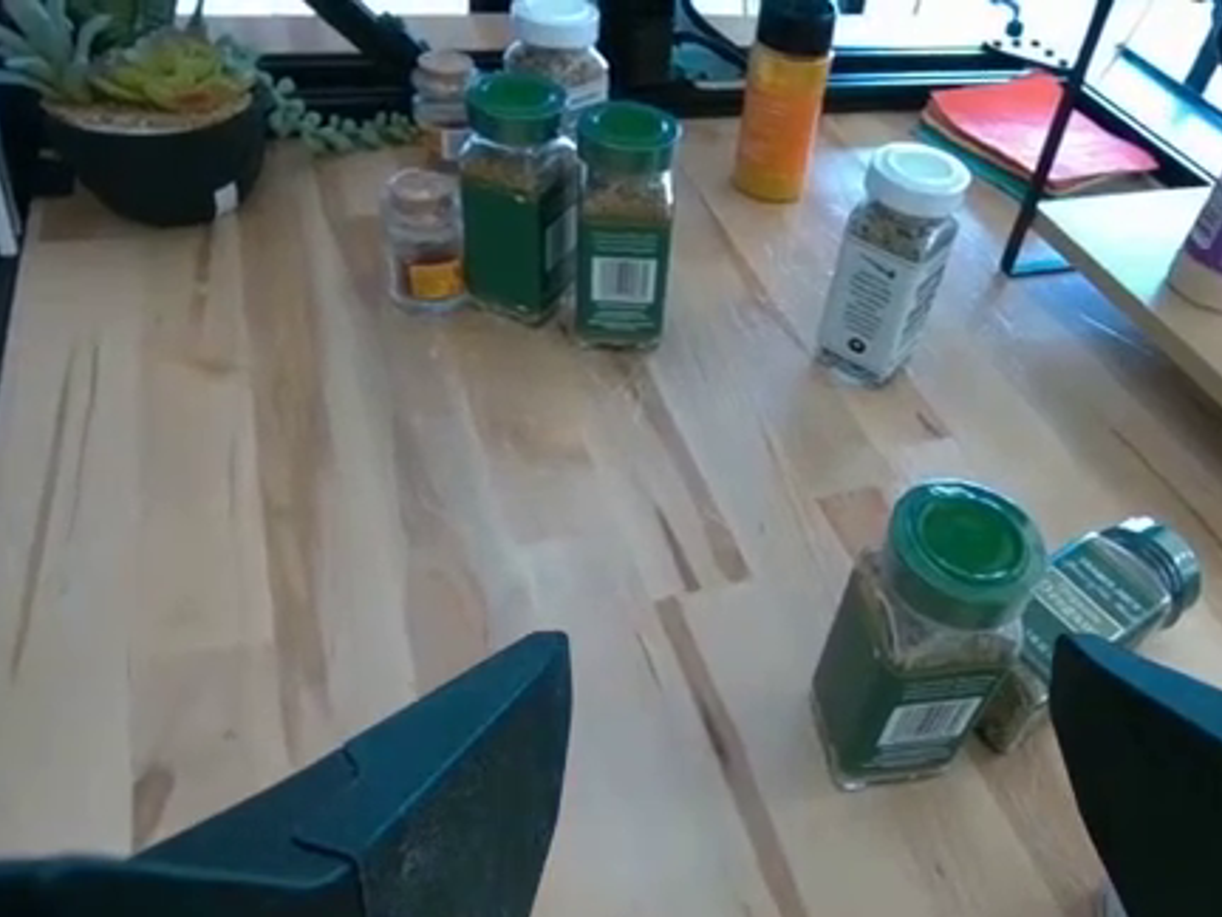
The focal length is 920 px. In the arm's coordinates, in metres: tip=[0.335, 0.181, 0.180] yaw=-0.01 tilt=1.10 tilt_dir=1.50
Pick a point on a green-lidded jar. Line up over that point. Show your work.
Green-lidded jar: at (923, 641)
Where the gripper would land: below the picture
Offset right in the picture: about 0.056 m
Offset up in the picture: about 0.086 m
Picture right, in the arm's axes = (cos(yaw), sin(yaw)) = (cos(-0.01), sin(-0.01)) = (1.000, -0.010)
Picture up, in the arm's axes = (-sin(yaw), cos(yaw)) = (0.010, 1.000)
Move = offset right * picture right + offset up * picture up = 0.056 * (1.000, -0.010) + 0.086 * (0.010, 1.000) = (0.057, 0.085) m
New position = tip + move = (0.335, 0.181) + (0.057, 0.085) = (0.392, 0.266) m
Distance to move = sqrt(0.057^2 + 0.085^2) = 0.102 m
Lined up before the move (within 0.02 m)? 0.102 >= 0.02, so no
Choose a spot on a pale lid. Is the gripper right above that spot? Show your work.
Pale lid: at (917, 179)
Where the gripper would land: below the picture
Offset right in the picture: about 0.083 m
Offset up in the picture: about 0.315 m
Picture right, in the arm's axes = (cos(yaw), sin(yaw)) = (cos(-0.01), sin(-0.01)) = (1.000, -0.010)
Picture up, in the arm's axes = (-sin(yaw), cos(yaw)) = (0.010, 1.000)
Move = offset right * picture right + offset up * picture up = 0.083 * (1.000, -0.010) + 0.315 * (0.010, 1.000) = (0.086, 0.314) m
New position = tip + move = (0.335, 0.181) + (0.086, 0.314) = (0.421, 0.495) m
Distance to move = sqrt(0.086^2 + 0.314^2) = 0.326 m
Lined up (within 0.02 m)? 0.326 >= 0.02, so no
